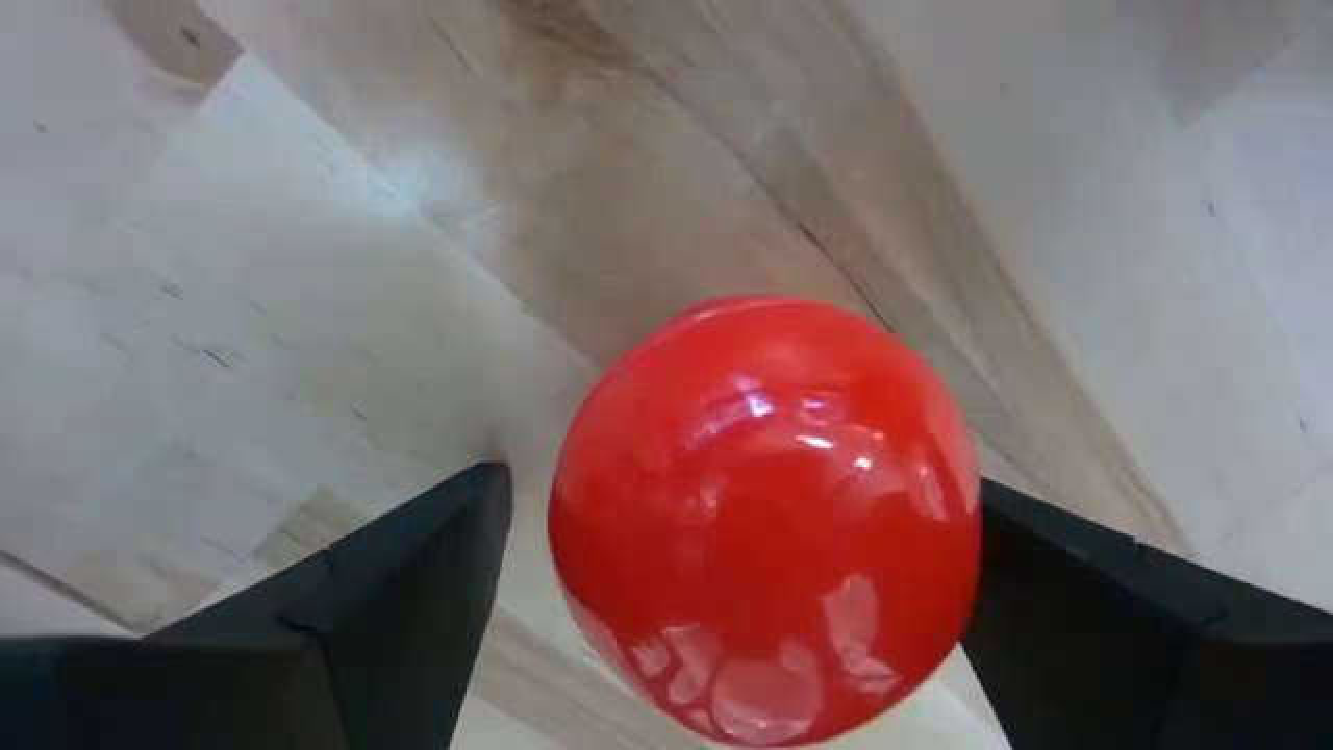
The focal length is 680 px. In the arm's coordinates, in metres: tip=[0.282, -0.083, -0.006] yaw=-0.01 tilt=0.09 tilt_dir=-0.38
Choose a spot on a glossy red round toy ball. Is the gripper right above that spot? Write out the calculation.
Glossy red round toy ball: at (765, 517)
Spot straight below the gripper: (729, 491)
Offset right in the image ≈ -0.003 m
Offset up in the image ≈ 0.019 m (measured in the arm's xy plane; from this camera angle, the point appears below the landing spot)
Image right, in the arm's axes = (cos(yaw), sin(yaw)) = (cos(-0.01), sin(-0.01)) = (1.000, -0.010)
Image up, in the arm's axes = (-sin(yaw), cos(yaw)) = (0.010, 1.000)
Move = offset right × image right + offset up × image up = -0.003 × (1.000, -0.010) + 0.019 × (0.010, 1.000) = (-0.003, 0.019) m
New position = tip + move = (0.282, -0.083) + (-0.003, 0.019) = (0.279, -0.064) m
Length of the move = √((-0.003)² + 0.019²) = 0.019 m
Lined up (within 0.02 m)? 0.019 < 0.02, so yes
